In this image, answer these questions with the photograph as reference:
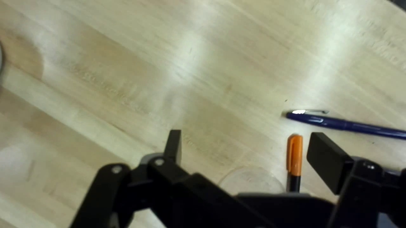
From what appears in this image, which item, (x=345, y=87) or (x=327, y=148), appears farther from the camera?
(x=345, y=87)

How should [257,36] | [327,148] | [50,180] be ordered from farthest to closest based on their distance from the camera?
[50,180]
[257,36]
[327,148]

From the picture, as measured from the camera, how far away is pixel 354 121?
248mm

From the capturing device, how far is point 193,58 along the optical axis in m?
0.246

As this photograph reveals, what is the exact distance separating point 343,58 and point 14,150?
1.224 ft

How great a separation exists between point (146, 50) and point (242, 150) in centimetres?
14.8

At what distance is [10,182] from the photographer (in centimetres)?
26.6

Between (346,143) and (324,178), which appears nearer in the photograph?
(324,178)

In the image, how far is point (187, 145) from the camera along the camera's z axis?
10.02 inches

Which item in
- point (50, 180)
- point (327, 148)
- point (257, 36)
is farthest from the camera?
point (50, 180)

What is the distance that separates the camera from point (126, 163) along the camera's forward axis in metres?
0.259

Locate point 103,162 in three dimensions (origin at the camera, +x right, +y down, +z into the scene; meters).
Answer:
(-0.112, 0.054, 0.260)

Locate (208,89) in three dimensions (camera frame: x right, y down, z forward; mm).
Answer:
(5, -27, 248)

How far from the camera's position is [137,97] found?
0.825 feet

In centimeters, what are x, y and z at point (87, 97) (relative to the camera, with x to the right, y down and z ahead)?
(-12.6, -1.9, 25.3)

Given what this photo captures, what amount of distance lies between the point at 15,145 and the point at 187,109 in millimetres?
198

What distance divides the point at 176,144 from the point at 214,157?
0.129 m

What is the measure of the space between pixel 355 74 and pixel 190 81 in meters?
0.173

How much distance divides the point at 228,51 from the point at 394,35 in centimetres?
17.1

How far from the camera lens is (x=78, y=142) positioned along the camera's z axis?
0.258m

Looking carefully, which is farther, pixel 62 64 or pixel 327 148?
pixel 62 64

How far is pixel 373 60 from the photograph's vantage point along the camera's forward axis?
0.243 metres

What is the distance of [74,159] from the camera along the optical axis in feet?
0.855
